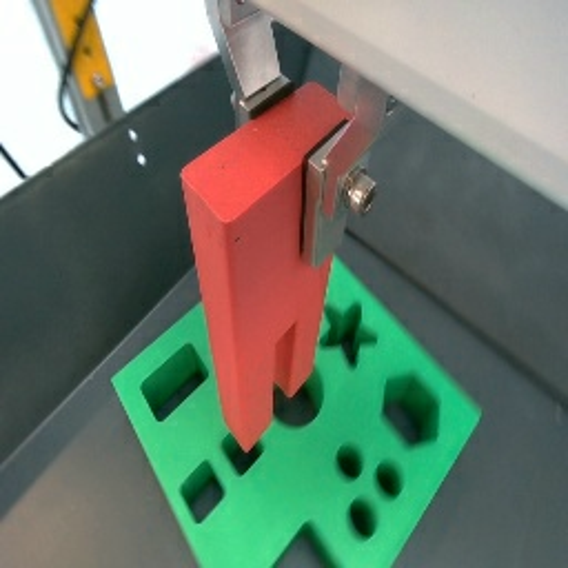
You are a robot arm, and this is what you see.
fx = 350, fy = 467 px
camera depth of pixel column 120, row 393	30 cm
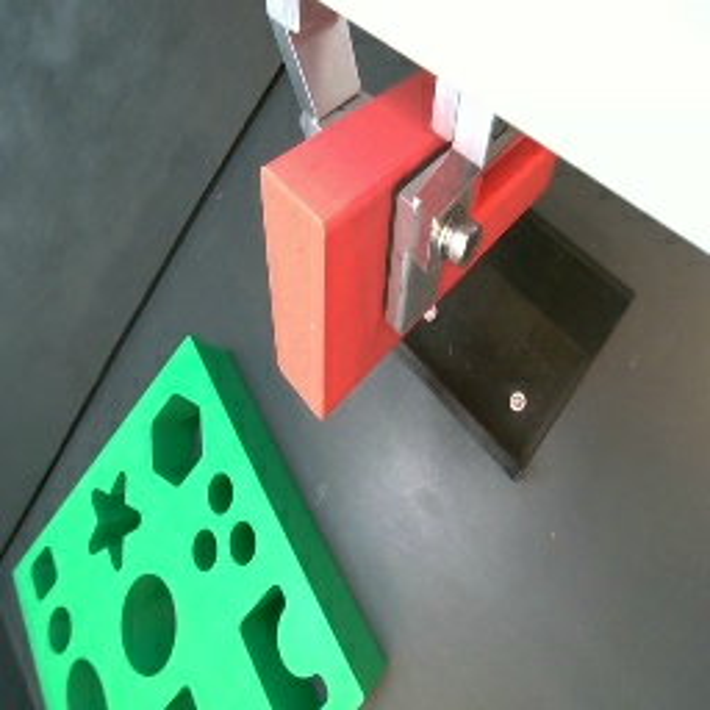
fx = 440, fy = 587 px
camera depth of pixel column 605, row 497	27 cm
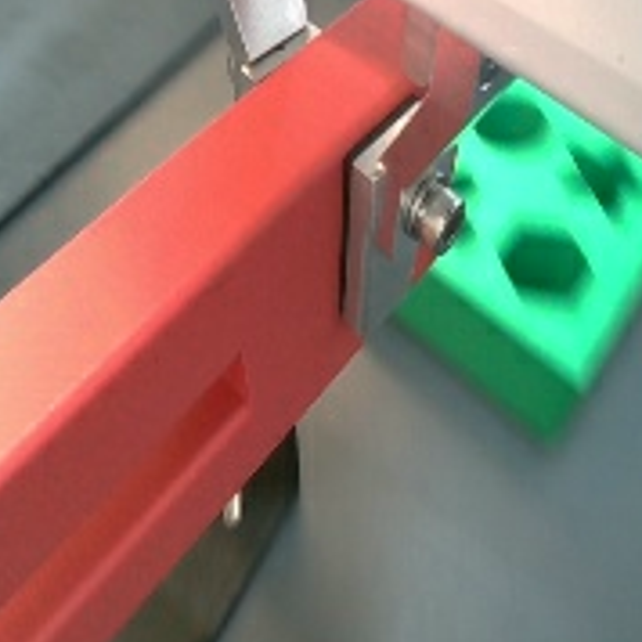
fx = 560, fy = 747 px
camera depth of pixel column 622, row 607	28 cm
